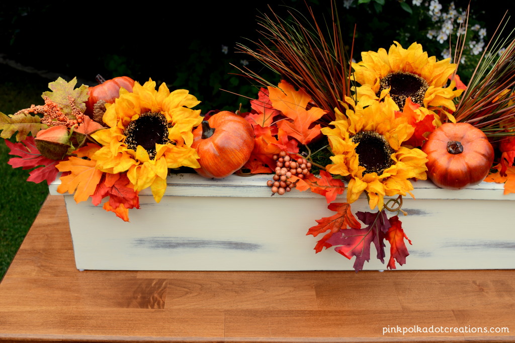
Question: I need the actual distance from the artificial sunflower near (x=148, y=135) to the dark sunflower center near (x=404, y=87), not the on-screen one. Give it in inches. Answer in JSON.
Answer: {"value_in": 13.9}

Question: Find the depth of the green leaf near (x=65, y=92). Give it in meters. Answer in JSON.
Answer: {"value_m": 0.758}

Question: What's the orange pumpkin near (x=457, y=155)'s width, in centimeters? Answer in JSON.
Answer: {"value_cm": 8.3}

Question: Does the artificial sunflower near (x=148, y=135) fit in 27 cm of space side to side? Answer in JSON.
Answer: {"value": true}

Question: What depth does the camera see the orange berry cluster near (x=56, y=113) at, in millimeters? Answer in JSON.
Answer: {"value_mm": 733}

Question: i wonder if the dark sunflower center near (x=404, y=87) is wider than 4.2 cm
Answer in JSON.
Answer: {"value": true}

